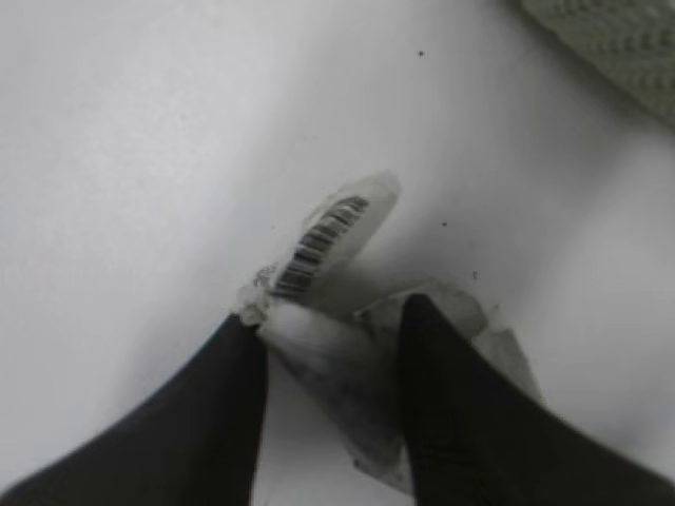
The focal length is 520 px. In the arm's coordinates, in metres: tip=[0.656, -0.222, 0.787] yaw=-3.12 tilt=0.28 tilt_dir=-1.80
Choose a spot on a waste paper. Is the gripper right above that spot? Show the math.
Waste paper: pixel (338, 237)
Where the gripper would land: (334, 342)
Offset right in the picture ≈ 0.000 m
Offset up in the picture ≈ 0.026 m
Picture right, in the arm's axes = (cos(yaw), sin(yaw)) = (cos(-3.12), sin(-3.12)) = (-1.000, -0.022)
Picture up, in the arm's axes = (-sin(yaw), cos(yaw)) = (0.022, -1.000)
Move = offset right * picture right + offset up * picture up = 0.000 * (-1.000, -0.022) + 0.026 * (0.022, -1.000) = (0.001, -0.026) m
New position = tip + move = (0.656, -0.222) + (0.001, -0.026) = (0.657, -0.248) m
Distance to move = sqrt(0.001^2 + (-0.026)^2) = 0.026 m
Lined up (within 0.02 m)? 0.026 >= 0.02, so no
